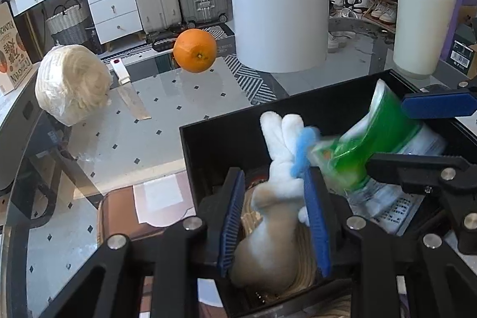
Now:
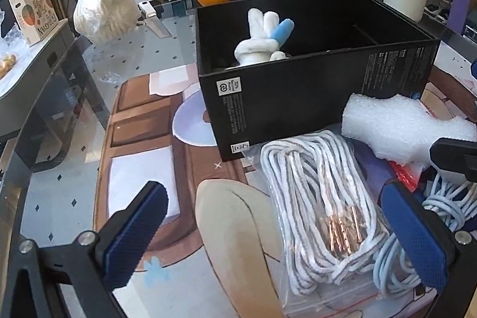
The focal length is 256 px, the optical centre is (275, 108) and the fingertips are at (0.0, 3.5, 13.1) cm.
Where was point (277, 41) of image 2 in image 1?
[304, 178]
